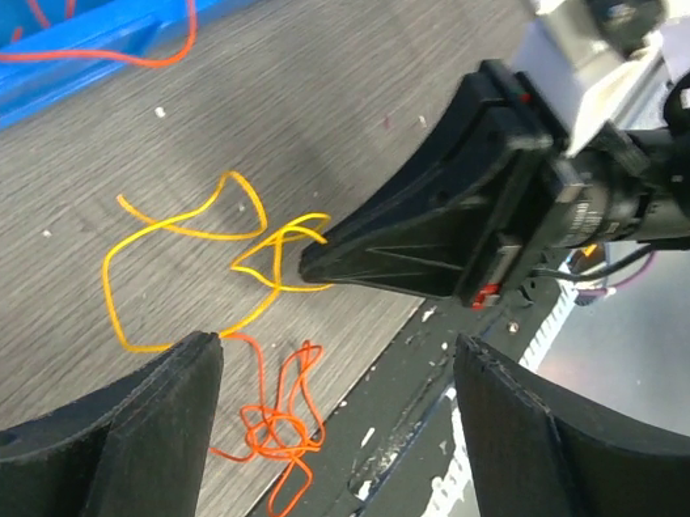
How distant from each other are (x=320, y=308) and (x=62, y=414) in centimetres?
22.3

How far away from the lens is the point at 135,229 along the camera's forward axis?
24.6 centimetres

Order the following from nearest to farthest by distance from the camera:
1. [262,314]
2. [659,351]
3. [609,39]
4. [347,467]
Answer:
[609,39] < [262,314] < [347,467] < [659,351]

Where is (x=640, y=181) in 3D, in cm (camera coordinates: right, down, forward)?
(13.3, -3.5, 23.1)

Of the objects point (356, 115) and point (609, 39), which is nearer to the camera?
point (609, 39)

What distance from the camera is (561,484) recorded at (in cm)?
7.1

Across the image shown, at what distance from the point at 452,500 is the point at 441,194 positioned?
24.4cm

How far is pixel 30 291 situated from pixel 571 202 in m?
0.23

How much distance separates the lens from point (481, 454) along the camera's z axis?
11.2cm

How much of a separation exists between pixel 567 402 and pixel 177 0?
205 mm

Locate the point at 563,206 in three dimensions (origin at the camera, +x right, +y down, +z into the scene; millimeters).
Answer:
(86, -21, 203)

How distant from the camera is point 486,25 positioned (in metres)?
0.42

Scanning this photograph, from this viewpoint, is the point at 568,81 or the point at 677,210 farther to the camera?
the point at 677,210

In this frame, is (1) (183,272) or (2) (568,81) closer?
(2) (568,81)

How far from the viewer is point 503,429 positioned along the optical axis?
97mm

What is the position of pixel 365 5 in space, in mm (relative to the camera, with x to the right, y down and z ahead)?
(14, -166, 344)

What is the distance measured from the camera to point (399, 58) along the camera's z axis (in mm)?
360

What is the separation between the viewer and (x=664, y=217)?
236mm

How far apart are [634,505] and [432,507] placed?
32.5 centimetres

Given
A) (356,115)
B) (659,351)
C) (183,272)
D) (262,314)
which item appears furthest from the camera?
(659,351)

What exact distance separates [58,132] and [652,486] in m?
0.25

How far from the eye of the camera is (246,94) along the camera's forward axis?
0.29 m

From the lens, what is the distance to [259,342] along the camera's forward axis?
28.0cm
